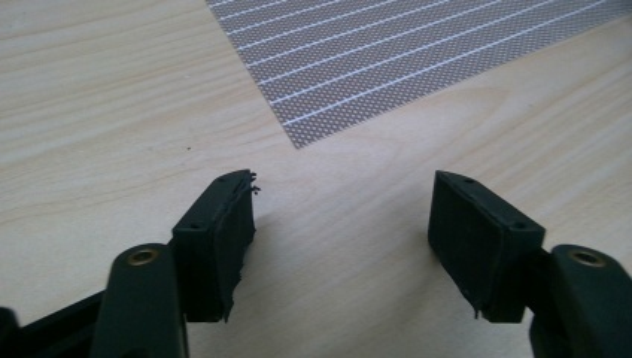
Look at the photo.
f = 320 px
Prompt: depth from camera for the striped mat at <418, 51>
Answer in a sentence.
Response: The striped mat at <418, 51> has a depth from the camera of 0.152 metres.

Prompt: How far back from the lens is pixel <362, 311>? Tell me briefly.
Response: The distance from the camera to pixel <362, 311> is 0.097 metres.

Prompt: Which is nearer in depth, pixel <124, 20> or pixel <562, 246>? Answer in a sentence.
Response: In the depth comparison of pixel <124, 20> and pixel <562, 246>, the closer one is pixel <562, 246>.

Prompt: How far is pixel <61, 169> from where the picture was taken? Tell me briefly.
Response: The photo places pixel <61, 169> at a depth of 0.120 metres.

Prompt: Given 0.2 metres, is pixel <418, 311> nearer the camera than that? Yes or no?
Response: Yes

